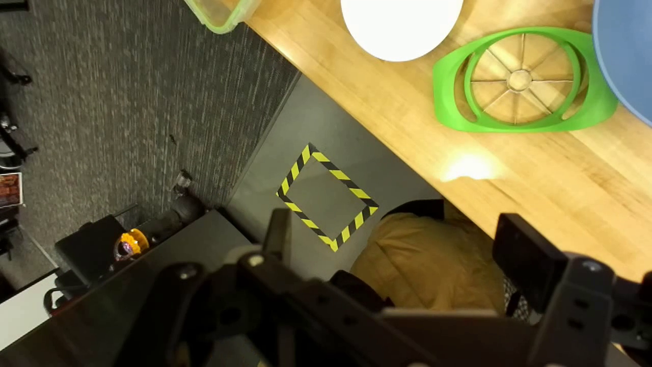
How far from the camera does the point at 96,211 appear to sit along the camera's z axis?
3.868m

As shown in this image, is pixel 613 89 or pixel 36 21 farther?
pixel 36 21

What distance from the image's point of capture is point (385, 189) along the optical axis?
1.821 m

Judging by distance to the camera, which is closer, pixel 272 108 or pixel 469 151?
pixel 469 151

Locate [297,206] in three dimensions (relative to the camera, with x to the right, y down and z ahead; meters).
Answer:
(-0.177, 0.139, 2.231)

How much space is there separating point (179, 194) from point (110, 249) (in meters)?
0.659

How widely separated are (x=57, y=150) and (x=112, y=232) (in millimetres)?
1456

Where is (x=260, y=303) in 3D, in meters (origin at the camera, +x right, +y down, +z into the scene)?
(-0.019, 0.034, 0.106)

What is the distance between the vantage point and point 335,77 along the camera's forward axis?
1.895ft

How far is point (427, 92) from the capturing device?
51.4 cm

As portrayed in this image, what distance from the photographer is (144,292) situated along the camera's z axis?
204.2 centimetres

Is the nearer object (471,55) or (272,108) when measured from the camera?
(471,55)

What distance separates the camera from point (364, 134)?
174.7 centimetres

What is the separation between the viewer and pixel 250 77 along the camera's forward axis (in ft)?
6.523

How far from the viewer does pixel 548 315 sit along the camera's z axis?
87 mm

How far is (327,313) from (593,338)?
0.057 metres

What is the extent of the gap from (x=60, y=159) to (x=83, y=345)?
2.708 meters

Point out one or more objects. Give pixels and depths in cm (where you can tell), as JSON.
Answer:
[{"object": "slicer", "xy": [519, 80], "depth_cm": 45.0}, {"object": "person", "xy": [430, 260]}]
